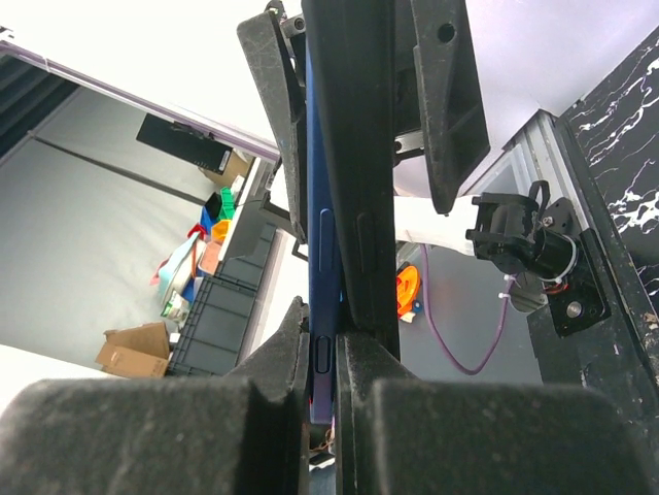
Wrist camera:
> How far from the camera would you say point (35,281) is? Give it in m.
2.379 meters
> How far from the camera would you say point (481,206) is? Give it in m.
0.493 meters
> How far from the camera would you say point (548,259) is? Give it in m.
0.499 meters
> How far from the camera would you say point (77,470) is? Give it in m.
0.030 meters
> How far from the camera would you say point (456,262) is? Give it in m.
0.795 meters
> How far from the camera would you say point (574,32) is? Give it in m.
0.593 meters
